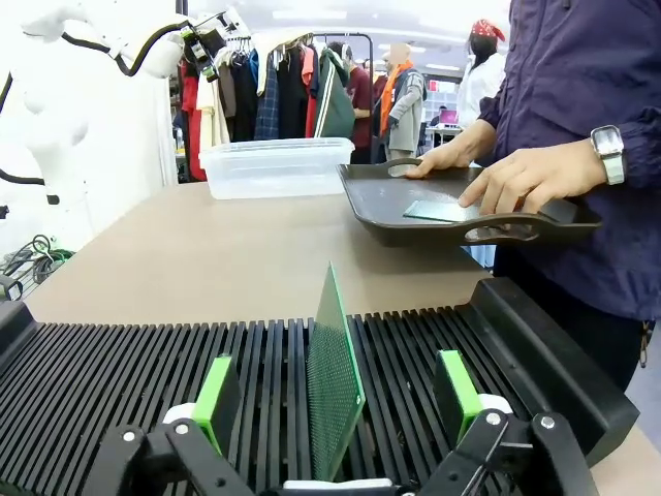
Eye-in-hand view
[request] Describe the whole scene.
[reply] In the foreground, a green board stands upright in a black slotted rack, with a green-tipped gripper finger on either side. Beyond it, a person in a dark jacket and a wristwatch holds a dark tray with a flat, pale piece on it, and a clear plastic bin sits on the table. A white robot arm is on the left, and clothes hang on a rail in the background near some mannequin-like figures.
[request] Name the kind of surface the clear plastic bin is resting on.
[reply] A light brown tabletop
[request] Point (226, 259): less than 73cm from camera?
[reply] Yes.
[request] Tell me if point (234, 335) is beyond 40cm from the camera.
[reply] No.
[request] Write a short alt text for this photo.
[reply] A green perforated board stands upright in a black slotted rack between gripper fingers while a person holds a dark tray nearby.
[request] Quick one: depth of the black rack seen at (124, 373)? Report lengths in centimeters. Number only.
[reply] 22.8
